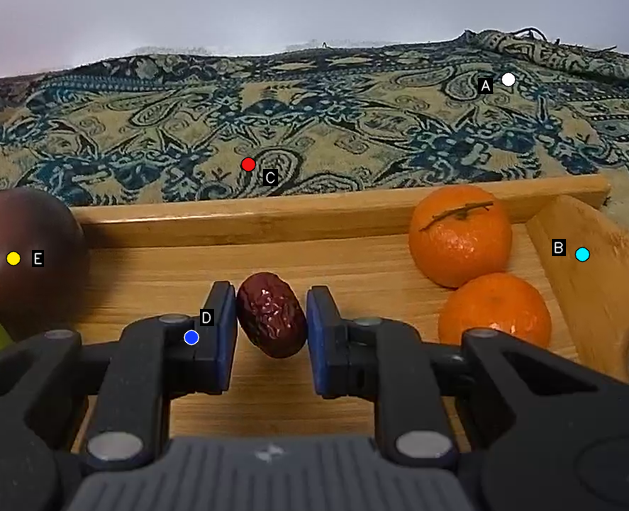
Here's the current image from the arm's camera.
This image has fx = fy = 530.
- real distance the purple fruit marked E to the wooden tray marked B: 0.213 meters
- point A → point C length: 0.216 meters
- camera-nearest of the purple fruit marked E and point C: the purple fruit marked E
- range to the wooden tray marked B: 0.187 meters
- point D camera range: 0.102 meters
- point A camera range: 0.367 meters
